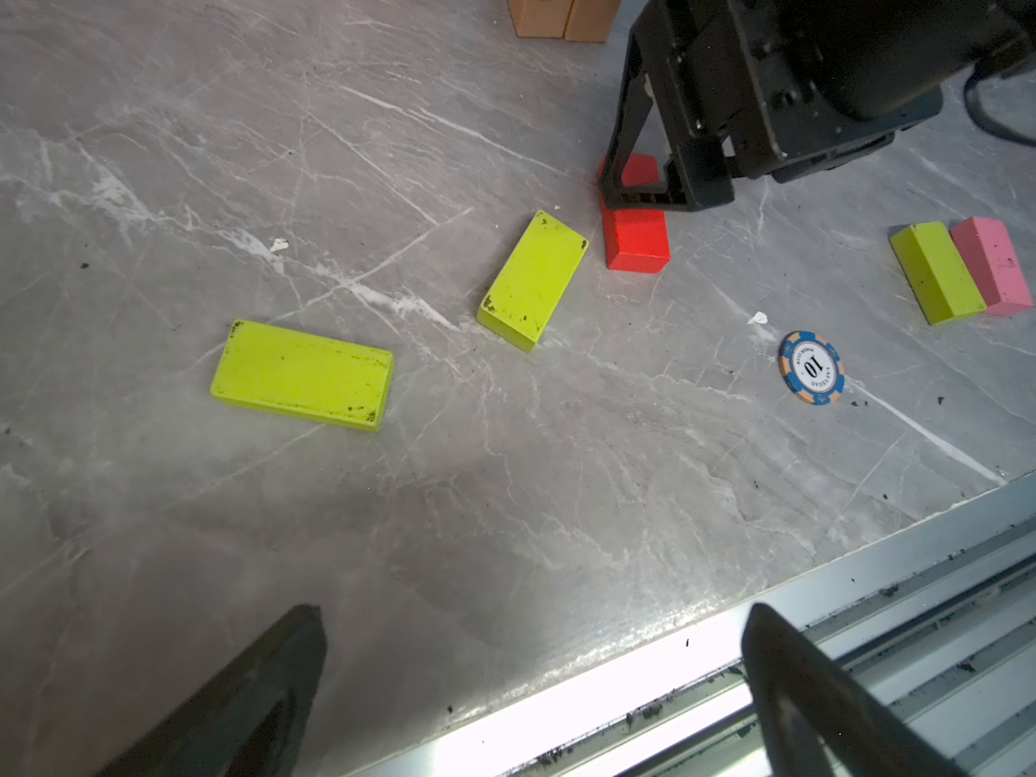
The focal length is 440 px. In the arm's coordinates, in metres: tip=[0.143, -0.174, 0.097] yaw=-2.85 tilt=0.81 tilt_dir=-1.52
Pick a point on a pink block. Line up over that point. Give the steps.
Pink block: at (983, 241)
Where the gripper would land: (475, 587)
Gap right in the image ≈ 0.327 m
Gap up in the image ≈ 0.188 m
Image right, in the arm's axes = (cos(yaw), sin(yaw)) = (cos(-2.85), sin(-2.85)) = (-0.958, -0.287)
Image up, in the arm's axes = (-sin(yaw), cos(yaw)) = (0.287, -0.958)
Move = gap right × image right + gap up × image up = 0.327 × (-0.958, -0.287) + 0.188 × (0.287, -0.958) = (-0.259, -0.274) m
Target = tip + move = (0.143, -0.174) + (-0.259, -0.274) = (-0.116, -0.448) m
Distance to move = √((-0.259)² + (-0.274)²) = 0.377 m
Lined up already (within 0.02 m)? 0.377 ≥ 0.02, so no
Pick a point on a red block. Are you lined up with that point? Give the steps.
Red block: at (637, 238)
Where the gripper would land: (475, 587)
Gap right in the image ≈ 0.075 m
Gap up in the image ≈ 0.154 m
Image right, in the arm's axes = (cos(yaw), sin(yaw)) = (cos(-2.85), sin(-2.85)) = (-0.958, -0.287)
Image up, in the arm's axes = (-sin(yaw), cos(yaw)) = (0.287, -0.958)
Move = gap right × image right + gap up × image up = 0.075 × (-0.958, -0.287) + 0.154 × (0.287, -0.958) = (-0.028, -0.169) m
Target = tip + move = (0.143, -0.174) + (-0.028, -0.169) = (0.115, -0.343) m
Distance to move = √((-0.028)² + (-0.169)²) = 0.171 m
Lined up (within 0.02 m)? 0.171 ≥ 0.02, so no
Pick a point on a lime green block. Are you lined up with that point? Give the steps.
Lime green block: at (318, 379)
Where the gripper would land: (475, 587)
Gap right in the image ≈ -0.066 m
Gap up in the image ≈ 0.073 m
Image right, in the arm's axes = (cos(yaw), sin(yaw)) = (cos(-2.85), sin(-2.85)) = (-0.958, -0.287)
Image up, in the arm's axes = (-sin(yaw), cos(yaw)) = (0.287, -0.958)
Move = gap right × image right + gap up × image up = -0.066 × (-0.958, -0.287) + 0.073 × (0.287, -0.958) = (0.084, -0.051) m
Target = tip + move = (0.143, -0.174) + (0.084, -0.051) = (0.227, -0.225) m
Distance to move = √(0.084² + (-0.051)²) = 0.098 m
Lined up (within 0.02 m)? 0.098 ≥ 0.02, so no
